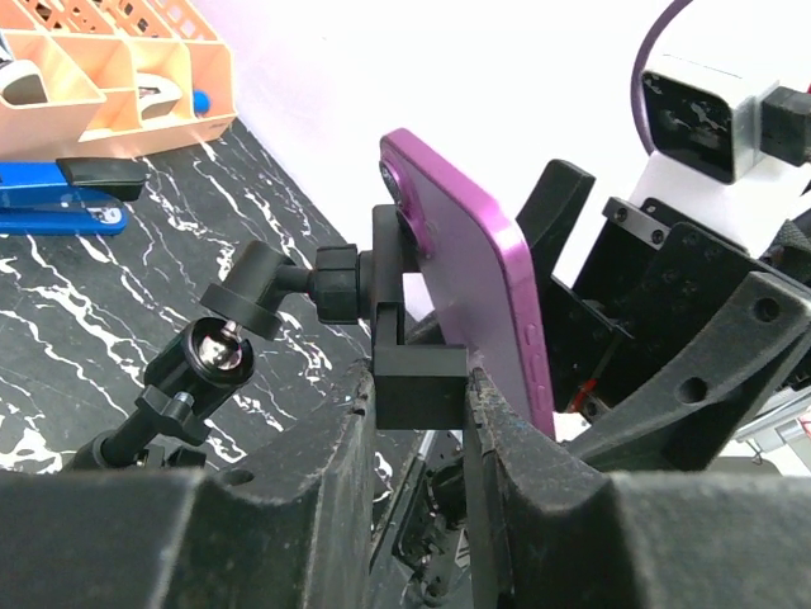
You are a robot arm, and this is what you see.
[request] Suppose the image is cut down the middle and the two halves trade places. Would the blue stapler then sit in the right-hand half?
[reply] yes
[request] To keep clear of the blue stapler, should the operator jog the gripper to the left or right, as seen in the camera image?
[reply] right
